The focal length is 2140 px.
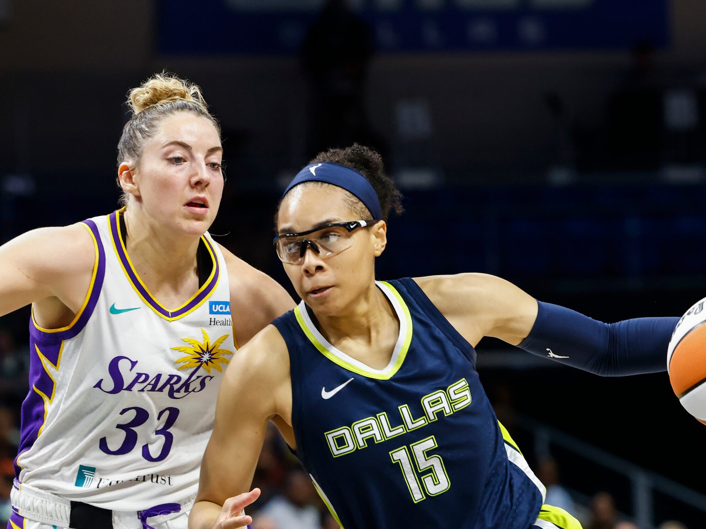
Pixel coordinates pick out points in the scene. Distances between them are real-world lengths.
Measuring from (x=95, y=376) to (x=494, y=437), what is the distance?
3.92 ft

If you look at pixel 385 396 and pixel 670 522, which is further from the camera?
pixel 670 522

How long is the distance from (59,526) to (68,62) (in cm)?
2163

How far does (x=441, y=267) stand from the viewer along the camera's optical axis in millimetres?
22217

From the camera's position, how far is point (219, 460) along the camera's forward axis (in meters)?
5.68

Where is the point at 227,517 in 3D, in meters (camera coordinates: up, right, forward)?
(-0.63, -0.31, 5.32)

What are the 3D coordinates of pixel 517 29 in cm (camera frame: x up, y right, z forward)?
(318, 223, 2893)

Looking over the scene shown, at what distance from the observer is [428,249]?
22.6 m

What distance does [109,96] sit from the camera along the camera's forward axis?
26.8 m

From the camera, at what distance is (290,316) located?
601 cm

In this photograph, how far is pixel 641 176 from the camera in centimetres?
2502

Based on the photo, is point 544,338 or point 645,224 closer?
point 544,338

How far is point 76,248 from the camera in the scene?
6342 millimetres

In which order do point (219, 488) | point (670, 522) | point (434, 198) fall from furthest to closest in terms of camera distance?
point (434, 198) > point (670, 522) > point (219, 488)

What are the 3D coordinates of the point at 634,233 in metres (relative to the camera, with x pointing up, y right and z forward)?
(0.33, 2.96, 22.52)

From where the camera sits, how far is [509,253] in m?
22.5

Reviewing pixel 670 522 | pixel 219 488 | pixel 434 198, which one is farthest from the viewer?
pixel 434 198

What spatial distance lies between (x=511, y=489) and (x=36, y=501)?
1508 mm

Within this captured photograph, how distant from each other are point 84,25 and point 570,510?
38.3 feet

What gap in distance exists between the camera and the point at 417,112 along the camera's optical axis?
25535 mm

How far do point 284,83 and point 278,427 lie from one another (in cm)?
2212

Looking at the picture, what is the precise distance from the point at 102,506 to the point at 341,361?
106 centimetres

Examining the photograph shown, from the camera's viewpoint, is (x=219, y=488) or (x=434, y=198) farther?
(x=434, y=198)
